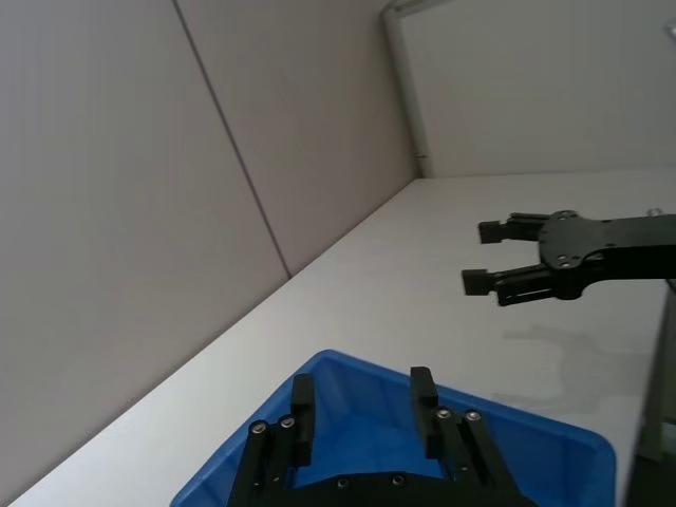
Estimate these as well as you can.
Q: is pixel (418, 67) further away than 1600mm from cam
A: nope
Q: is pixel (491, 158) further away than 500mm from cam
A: yep
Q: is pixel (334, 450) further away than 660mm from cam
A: nope
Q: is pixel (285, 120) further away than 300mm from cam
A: yep
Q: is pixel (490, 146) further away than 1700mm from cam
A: nope
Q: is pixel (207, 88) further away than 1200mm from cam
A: nope
